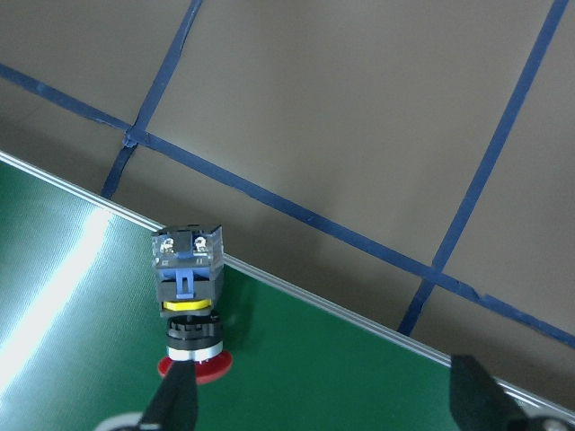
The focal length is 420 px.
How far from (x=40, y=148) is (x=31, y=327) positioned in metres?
0.136

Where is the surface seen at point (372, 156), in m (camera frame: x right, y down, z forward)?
(0.058, -0.041, 0.302)

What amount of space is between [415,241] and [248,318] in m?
0.138

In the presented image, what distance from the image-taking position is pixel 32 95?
0.305 meters

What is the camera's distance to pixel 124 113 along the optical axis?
0.304 meters

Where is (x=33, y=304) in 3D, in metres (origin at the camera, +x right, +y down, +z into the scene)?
(-0.150, 0.053, 0.240)

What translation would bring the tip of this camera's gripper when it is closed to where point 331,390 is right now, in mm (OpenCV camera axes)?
(11, 42, 80)

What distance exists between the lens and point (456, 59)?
299 mm

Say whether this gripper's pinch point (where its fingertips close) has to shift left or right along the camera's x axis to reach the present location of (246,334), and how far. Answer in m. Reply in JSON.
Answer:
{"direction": "left", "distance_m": 0.037}

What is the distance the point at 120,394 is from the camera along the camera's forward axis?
24.0cm

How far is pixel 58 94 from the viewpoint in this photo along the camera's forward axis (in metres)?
0.304

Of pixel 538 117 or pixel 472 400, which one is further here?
pixel 538 117

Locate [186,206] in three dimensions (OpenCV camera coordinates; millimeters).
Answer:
(-78, -5, 305)

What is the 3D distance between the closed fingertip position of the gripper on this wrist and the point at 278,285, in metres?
0.086

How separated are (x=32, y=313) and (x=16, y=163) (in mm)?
88

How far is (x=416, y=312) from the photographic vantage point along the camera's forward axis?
30.5 centimetres

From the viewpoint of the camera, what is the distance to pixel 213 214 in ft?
1.001

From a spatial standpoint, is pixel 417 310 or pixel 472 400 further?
pixel 417 310

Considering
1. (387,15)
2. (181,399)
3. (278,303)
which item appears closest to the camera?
(181,399)

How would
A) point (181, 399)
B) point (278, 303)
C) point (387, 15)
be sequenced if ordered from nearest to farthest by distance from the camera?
point (181, 399) < point (278, 303) < point (387, 15)

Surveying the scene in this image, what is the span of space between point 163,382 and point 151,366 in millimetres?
126

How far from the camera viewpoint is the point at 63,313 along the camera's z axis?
9.44 inches

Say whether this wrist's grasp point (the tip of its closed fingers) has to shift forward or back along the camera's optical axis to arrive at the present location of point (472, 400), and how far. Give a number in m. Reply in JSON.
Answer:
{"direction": "back", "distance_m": 0.033}

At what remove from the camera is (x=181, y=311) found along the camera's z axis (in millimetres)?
219

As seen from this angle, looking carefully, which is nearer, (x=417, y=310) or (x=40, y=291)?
(x=40, y=291)

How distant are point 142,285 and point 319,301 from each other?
10.3 cm

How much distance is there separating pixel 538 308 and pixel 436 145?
0.464 feet
